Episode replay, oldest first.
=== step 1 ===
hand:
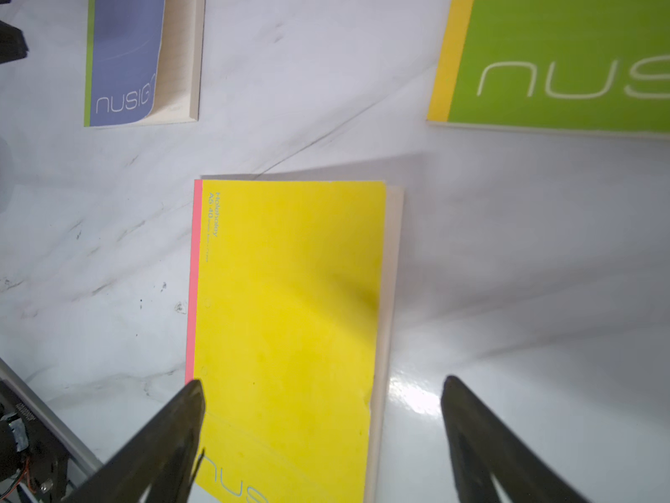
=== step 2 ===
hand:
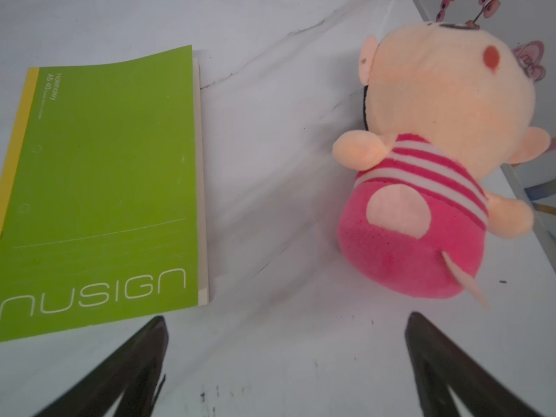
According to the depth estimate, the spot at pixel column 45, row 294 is 16.6 cm from the camera.
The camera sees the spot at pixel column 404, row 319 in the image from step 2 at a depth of 17.4 cm.
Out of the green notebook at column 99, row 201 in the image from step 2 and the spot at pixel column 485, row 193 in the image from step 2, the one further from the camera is the green notebook at column 99, row 201 in the image from step 2.
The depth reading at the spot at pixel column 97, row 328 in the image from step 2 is 16.5 cm.
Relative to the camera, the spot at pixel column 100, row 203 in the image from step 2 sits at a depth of 18.6 cm.
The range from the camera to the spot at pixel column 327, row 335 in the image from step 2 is 16.9 cm.
